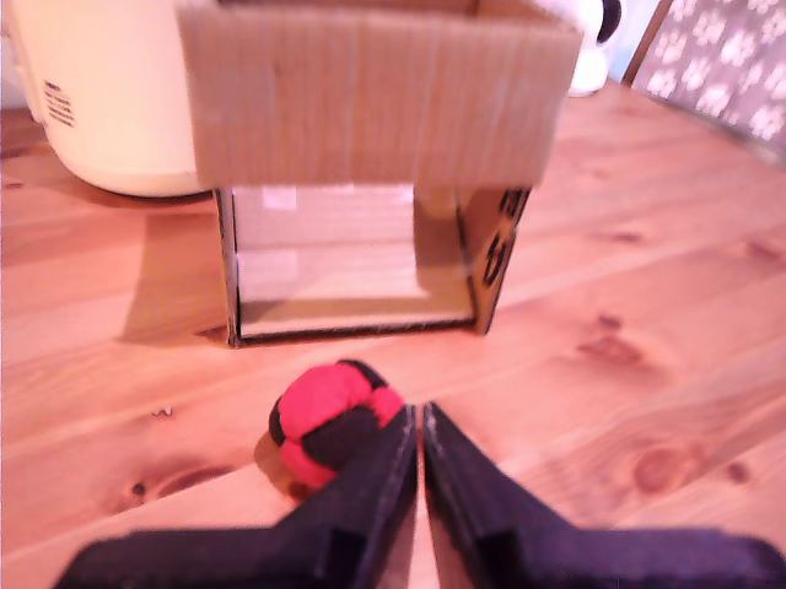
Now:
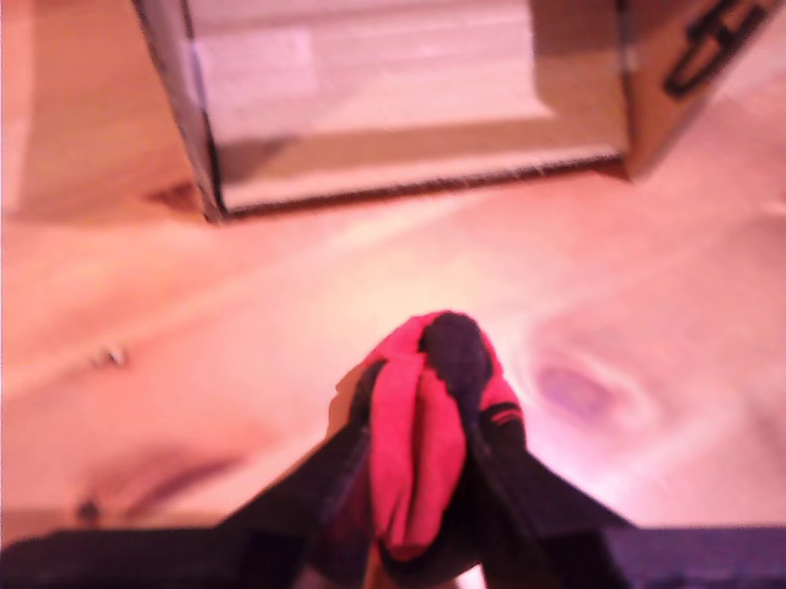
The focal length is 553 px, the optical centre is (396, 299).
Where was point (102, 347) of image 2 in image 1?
[159, 406]
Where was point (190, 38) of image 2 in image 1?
[236, 251]
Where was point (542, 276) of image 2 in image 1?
[422, 381]
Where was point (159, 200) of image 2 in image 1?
[203, 334]
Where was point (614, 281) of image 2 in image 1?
[465, 386]
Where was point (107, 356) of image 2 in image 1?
[161, 410]
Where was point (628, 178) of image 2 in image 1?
[475, 332]
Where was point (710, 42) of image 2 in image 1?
[493, 258]
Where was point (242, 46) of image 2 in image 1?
[261, 256]
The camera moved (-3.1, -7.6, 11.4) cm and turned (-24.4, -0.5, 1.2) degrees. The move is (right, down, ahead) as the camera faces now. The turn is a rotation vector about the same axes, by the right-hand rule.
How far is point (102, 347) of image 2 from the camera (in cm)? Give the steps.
In image 1: (159, 406)
Lens distortion: small
Without the rotation = (159, 406) rotated by (24.4, 0.5, -1.2) degrees = (163, 172)
Disparity in y = 172 - 347 = -175 px
Pixels from centre = 172 - 299 = -127 px
Depth = (focal length * move down - pixels from centre * move ahead) / disparity = (553 * (-7.6) - (-127) * 11.4) / (-175) = (-4202.8 - (-1447.8)) / (-175) = -2755 / (-175) = 15.7 cm
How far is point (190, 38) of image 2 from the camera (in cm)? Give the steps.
In image 1: (236, 251)
Lens distortion: small
Without the rotation = (236, 251) rotated by (24.4, 0.5, -1.2) degrees = (215, -7)
Disparity in y = -7 - 38 = -45 px
Pixels from centre = -7 - 299 = -306 px
Depth = (focal length * move down - pixels from centre * move ahead) / disparity = (553 * (-7.6) - (-306) * 11.4) / (-45) = (-4202.8 - (-3488.4)) / (-45) = -714.4 / (-45) = 15.9 cm
